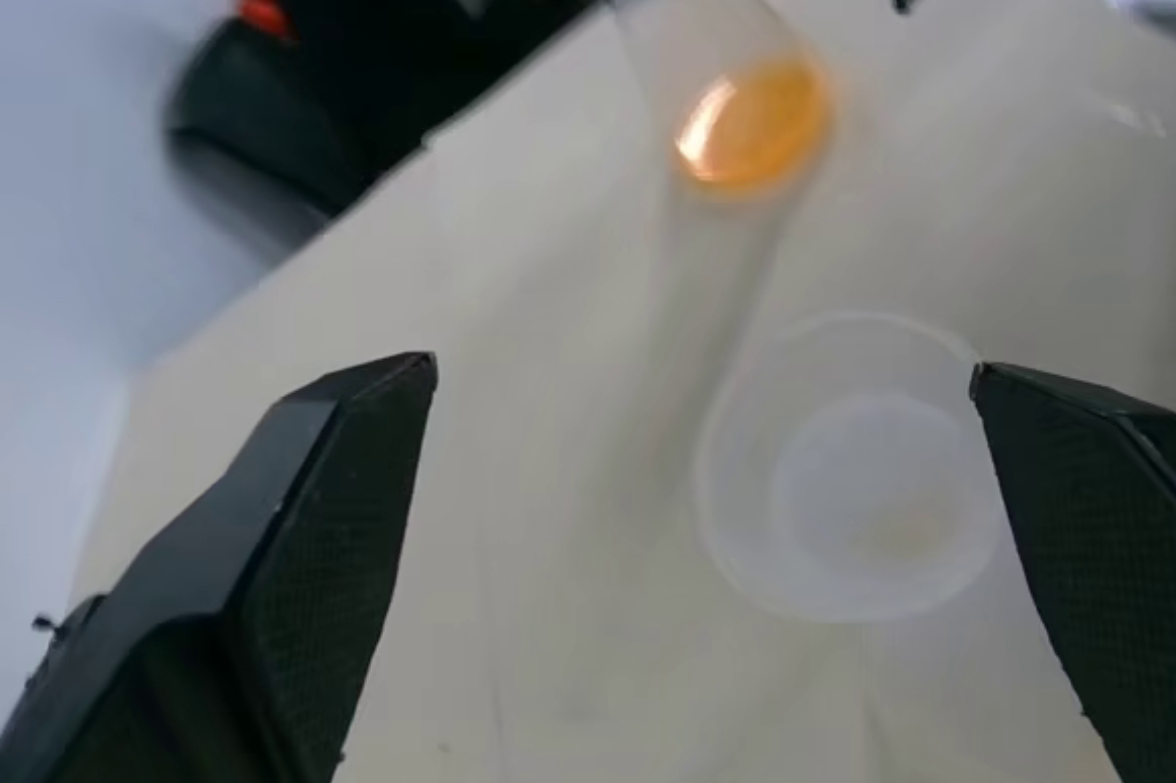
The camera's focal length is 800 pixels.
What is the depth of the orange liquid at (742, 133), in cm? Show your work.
Physical span: about 9.1 cm
Endpoints: (681, 157), (827, 100)
Apparent span = sqrt((827 - 681)^2 + (157 - 100)^2) = 157 px
Depth = focal length * physical span / apparent span = 800 * 9.1 / 157 = 46.4 cm
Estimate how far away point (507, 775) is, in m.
0.334
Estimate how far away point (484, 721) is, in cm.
35.7
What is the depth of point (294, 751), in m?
0.064
